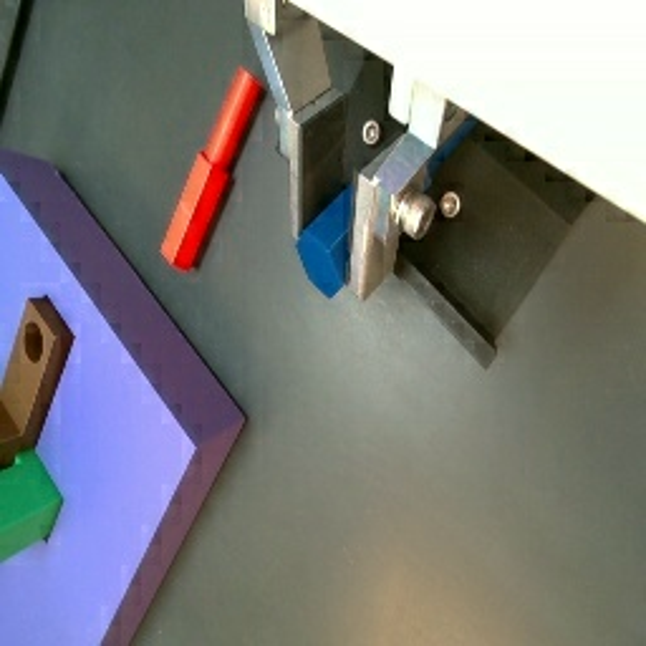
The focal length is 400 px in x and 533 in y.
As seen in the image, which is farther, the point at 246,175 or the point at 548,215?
the point at 246,175

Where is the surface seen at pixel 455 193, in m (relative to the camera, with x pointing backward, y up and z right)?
(-0.197, 0.050, 0.070)

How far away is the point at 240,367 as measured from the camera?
0.852ft

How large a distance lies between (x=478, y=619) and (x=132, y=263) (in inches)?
11.11

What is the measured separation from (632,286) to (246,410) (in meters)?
0.214

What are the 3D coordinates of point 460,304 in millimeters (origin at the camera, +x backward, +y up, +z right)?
(-189, 8, 70)

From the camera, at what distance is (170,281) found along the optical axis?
279mm

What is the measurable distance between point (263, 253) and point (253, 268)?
0.033 ft

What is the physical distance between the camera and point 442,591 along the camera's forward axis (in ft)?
0.713

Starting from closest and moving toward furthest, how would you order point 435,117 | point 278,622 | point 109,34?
1. point 435,117
2. point 278,622
3. point 109,34

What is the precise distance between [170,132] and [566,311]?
254 millimetres

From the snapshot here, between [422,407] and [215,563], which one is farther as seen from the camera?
[215,563]

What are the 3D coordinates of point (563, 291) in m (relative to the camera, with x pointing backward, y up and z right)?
(-0.187, 0.012, 0.119)

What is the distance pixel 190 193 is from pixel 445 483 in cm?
19.6

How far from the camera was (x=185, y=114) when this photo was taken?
0.266 m

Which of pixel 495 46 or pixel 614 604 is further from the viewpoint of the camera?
pixel 614 604

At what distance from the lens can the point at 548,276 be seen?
0.621ft

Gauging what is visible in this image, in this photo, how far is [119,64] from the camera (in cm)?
28.6

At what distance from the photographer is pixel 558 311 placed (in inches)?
7.42

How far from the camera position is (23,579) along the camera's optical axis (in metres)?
0.276

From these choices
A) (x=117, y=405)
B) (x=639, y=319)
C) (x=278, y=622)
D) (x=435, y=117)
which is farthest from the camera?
(x=278, y=622)

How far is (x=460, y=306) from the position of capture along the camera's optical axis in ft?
0.605

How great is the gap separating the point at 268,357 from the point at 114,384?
91mm
